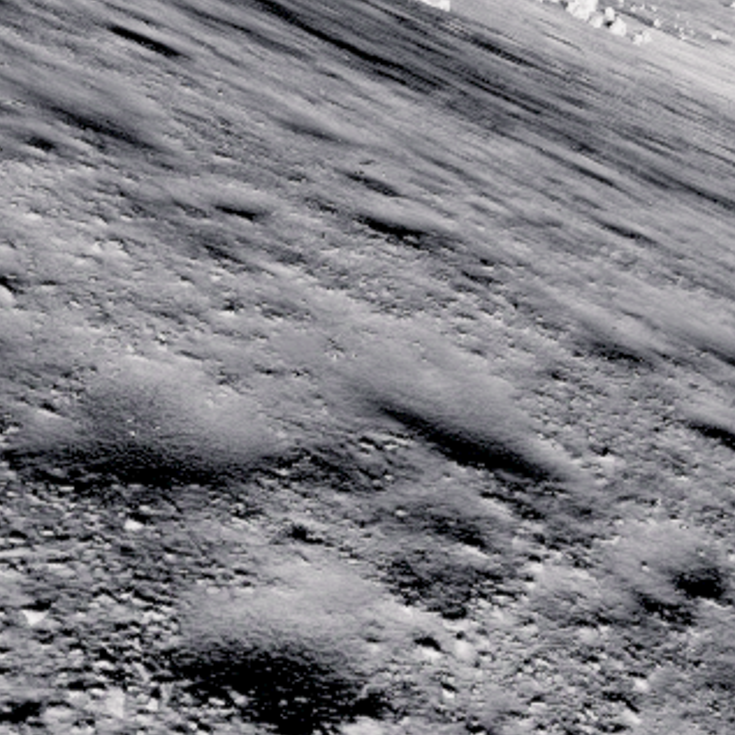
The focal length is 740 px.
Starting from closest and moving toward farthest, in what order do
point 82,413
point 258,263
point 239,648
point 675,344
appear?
point 239,648, point 82,413, point 258,263, point 675,344

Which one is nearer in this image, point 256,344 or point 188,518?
point 188,518

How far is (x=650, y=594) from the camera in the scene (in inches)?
132

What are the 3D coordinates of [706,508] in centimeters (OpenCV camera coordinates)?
(208, 86, 422)

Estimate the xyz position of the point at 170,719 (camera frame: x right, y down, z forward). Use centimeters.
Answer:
(-59, 107, 225)

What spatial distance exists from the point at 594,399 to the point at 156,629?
11.4 feet

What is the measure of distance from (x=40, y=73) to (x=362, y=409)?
4.59 meters

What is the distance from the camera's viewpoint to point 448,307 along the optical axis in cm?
562

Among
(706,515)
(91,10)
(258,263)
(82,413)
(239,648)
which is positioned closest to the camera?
(239,648)

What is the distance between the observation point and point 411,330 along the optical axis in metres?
5.08

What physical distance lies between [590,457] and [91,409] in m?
2.67

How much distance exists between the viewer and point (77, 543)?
276cm

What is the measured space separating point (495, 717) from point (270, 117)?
6.96 meters

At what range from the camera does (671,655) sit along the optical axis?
9.90ft

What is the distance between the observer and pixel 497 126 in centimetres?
1251

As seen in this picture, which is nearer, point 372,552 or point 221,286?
point 372,552

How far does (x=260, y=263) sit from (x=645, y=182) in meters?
10.4

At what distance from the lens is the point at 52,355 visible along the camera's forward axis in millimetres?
3685

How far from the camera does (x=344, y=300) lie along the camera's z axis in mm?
5150

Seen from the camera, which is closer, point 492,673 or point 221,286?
point 492,673

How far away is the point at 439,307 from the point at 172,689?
371 centimetres

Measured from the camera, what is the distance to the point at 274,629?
2.63 metres

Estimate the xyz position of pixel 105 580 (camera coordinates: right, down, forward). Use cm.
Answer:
(-87, 74, 265)
